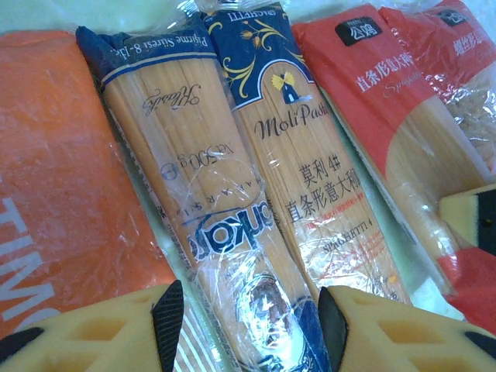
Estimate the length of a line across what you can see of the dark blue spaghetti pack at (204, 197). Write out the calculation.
True span ~ 6.0 cm
Endpoints: (166, 214), (258, 174)
Span in pixels = sqrt((258 - 166)**2 + (214 - 174)**2) = 100 px
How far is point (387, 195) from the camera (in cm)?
23.9
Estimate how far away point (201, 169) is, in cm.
16.8
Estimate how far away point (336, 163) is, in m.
0.217
